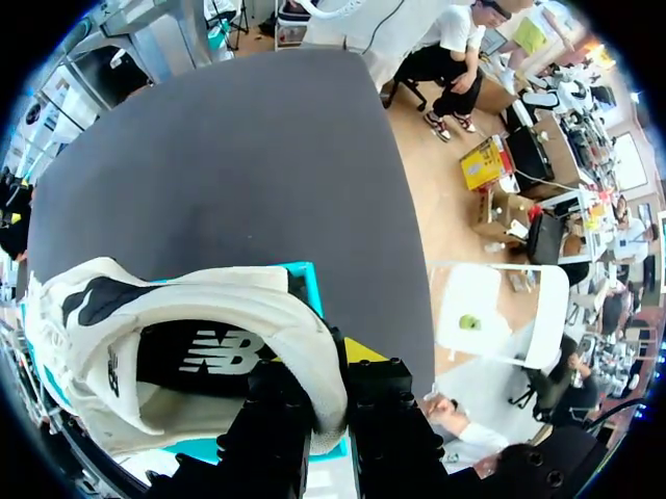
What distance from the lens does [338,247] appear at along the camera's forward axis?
1.300ft

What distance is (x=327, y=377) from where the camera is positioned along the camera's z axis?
74 millimetres

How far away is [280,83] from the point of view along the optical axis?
41.9 cm

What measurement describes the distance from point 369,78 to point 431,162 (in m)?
1.058

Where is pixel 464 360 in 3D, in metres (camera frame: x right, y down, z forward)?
(0.942, 0.745, 1.214)

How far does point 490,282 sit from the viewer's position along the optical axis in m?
0.824

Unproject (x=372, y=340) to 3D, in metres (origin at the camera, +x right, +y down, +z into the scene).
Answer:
(0.077, 0.162, 0.389)

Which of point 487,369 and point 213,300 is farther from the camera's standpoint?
point 487,369

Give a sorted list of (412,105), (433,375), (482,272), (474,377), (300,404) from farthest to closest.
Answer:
(412,105)
(474,377)
(482,272)
(433,375)
(300,404)

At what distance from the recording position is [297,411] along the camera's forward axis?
63 millimetres

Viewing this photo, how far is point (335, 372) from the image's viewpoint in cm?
7.8

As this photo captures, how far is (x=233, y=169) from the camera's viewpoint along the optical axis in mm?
382

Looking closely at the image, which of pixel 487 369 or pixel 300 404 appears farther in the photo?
pixel 487 369

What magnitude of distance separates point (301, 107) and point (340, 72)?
0.191m

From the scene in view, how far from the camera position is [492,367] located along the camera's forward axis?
1.249 metres

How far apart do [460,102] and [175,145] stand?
1.570 m

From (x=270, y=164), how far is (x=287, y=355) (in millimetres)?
398

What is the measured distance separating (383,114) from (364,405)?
0.560 metres

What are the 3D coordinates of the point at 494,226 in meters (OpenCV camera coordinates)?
(1.071, -0.187, 1.142)

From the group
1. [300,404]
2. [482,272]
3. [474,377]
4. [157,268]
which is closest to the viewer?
[300,404]

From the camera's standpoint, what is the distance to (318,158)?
0.409 m

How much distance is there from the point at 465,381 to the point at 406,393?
1715mm

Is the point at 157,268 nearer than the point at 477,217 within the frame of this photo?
Yes
